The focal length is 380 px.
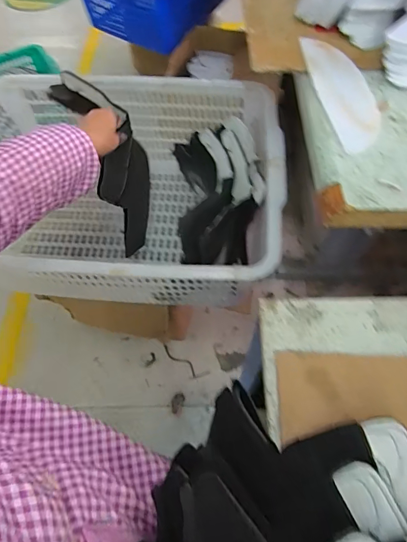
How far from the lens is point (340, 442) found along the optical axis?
13.47 inches

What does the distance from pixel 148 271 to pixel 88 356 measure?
1.993 feet

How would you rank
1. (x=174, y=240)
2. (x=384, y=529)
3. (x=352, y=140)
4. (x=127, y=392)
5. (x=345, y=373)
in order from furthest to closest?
(x=127, y=392)
(x=174, y=240)
(x=352, y=140)
(x=345, y=373)
(x=384, y=529)

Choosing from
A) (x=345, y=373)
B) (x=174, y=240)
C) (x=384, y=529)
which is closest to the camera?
(x=384, y=529)

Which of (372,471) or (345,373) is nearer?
(372,471)

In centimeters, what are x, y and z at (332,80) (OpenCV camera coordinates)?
(17.2, -25.4, 46.2)

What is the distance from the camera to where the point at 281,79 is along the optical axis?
3.365 feet

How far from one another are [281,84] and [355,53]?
1.954 ft

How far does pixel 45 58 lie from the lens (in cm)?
125.7

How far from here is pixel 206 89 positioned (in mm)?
695

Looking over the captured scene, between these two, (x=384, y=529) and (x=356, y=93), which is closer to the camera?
(x=384, y=529)

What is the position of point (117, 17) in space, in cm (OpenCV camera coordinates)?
(-29.0, -84.6, 111.8)

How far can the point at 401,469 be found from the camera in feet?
1.041

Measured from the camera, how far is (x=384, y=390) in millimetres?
386

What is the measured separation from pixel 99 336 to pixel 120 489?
709mm

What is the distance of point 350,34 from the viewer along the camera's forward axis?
1.646 feet

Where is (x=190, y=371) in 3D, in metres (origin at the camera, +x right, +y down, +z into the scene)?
(-0.031, 0.236, 1.064)

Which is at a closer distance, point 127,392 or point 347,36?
point 347,36

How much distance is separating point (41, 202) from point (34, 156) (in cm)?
5.7

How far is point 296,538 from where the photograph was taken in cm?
32.2

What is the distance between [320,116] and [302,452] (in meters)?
0.360

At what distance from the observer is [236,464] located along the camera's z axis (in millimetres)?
380

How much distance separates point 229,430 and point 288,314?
12.3 cm
